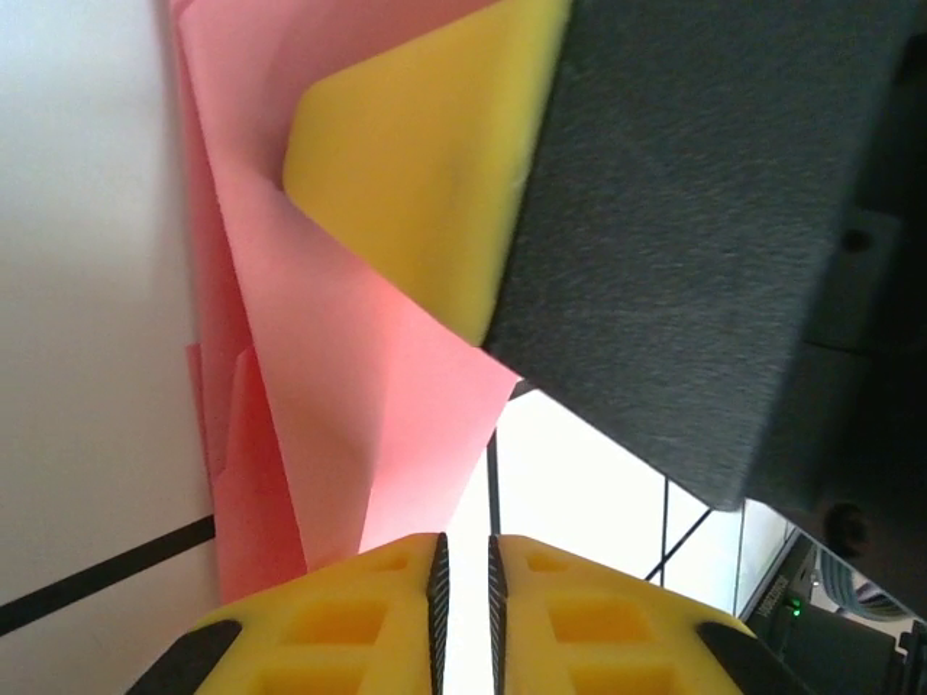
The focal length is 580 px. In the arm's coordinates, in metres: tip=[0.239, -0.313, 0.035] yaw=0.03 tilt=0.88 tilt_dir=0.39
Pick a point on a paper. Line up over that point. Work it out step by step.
Paper: pixel (387, 406)
Spot straight below the gripper: (370, 512)
Gap right in the picture ≈ 0.004 m
Gap up in the picture ≈ 0.020 m
Picture right, in the arm's axes = (cos(yaw), sin(yaw)) = (cos(0.03), sin(0.03)) = (1.000, 0.030)
Picture up, in the arm's axes = (-sin(yaw), cos(yaw)) = (-0.030, 1.000)
Move = gap right * picture right + gap up * picture up = 0.004 * (1.000, 0.030) + 0.020 * (-0.030, 1.000) = (0.003, 0.020) m
New position = tip + move = (0.239, -0.313) + (0.003, 0.020) = (0.242, -0.293) m
Length of the move = sqrt(0.003^2 + 0.020^2) = 0.02022 m
Lined up before the move (within 0.02 m)? 0.02022 >= 0.02, so no
